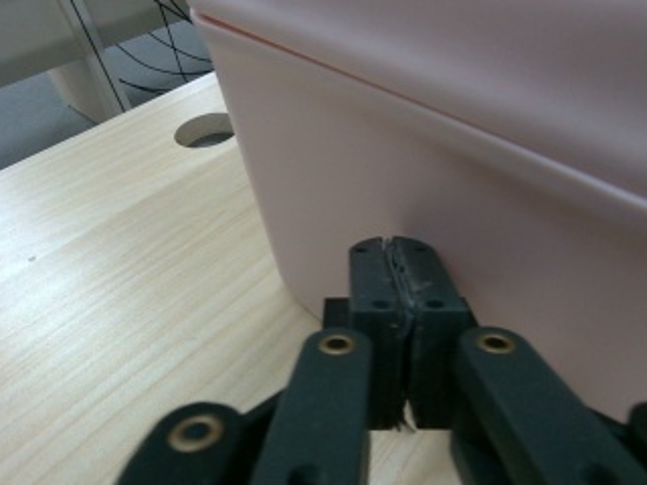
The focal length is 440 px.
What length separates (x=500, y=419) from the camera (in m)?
0.055

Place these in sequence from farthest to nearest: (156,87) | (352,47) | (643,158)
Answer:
(156,87) > (352,47) > (643,158)

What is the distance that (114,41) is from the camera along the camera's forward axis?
141.1cm

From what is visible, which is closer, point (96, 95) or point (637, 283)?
point (637, 283)

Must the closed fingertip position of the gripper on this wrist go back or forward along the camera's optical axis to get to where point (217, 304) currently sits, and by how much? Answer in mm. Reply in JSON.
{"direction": "forward", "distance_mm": 104}

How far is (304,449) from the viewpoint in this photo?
5.1 cm

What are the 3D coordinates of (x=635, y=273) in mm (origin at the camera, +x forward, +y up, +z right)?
(67, -5, 50)

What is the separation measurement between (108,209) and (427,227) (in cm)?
24.2

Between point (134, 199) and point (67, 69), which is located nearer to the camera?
point (134, 199)

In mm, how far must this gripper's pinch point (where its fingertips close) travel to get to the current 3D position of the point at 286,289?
112

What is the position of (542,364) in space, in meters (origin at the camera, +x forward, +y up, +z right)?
(0.062, -0.018, 0.032)

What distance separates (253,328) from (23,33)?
1451 millimetres

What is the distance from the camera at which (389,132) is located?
88 millimetres

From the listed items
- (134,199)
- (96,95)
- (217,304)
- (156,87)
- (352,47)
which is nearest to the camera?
(352,47)

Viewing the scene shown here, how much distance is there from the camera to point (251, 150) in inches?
6.19

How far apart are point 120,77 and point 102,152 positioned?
6.067ft

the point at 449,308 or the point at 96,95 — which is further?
the point at 96,95

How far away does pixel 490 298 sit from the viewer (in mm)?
95

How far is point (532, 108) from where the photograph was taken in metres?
0.065

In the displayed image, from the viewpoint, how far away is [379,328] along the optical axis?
78 mm

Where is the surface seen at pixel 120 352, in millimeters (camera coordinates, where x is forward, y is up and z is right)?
(204, -50, -91)

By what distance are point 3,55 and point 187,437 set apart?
61.19 inches

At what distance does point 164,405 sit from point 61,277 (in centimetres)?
10.7

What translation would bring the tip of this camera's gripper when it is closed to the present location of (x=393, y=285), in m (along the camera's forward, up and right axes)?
(-0.024, -0.001, -0.003)

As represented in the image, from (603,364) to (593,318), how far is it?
0.50 inches

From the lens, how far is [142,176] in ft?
0.992

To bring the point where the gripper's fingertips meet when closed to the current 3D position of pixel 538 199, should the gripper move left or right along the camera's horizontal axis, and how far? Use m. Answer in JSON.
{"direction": "right", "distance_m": 0.019}
